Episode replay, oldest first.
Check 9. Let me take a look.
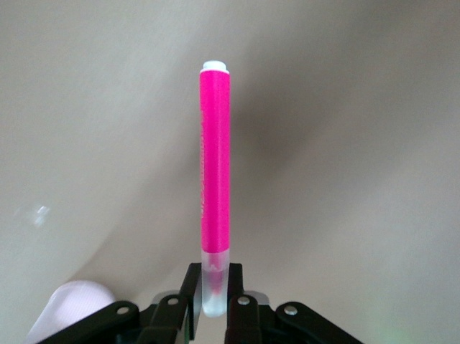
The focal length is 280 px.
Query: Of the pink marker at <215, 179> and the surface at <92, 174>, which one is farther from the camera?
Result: surface at <92, 174>
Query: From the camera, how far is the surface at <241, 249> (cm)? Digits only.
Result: 35.5
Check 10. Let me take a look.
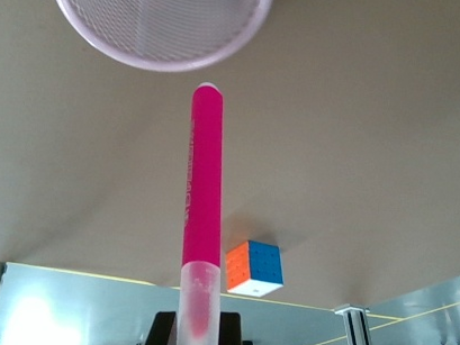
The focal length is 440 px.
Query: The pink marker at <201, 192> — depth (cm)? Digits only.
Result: 16.0
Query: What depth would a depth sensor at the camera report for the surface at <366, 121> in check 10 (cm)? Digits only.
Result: 41.1
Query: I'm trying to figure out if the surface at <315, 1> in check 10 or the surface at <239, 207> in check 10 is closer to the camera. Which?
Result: surface at <315, 1> in check 10
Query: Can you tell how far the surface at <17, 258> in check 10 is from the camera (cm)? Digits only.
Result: 63.5
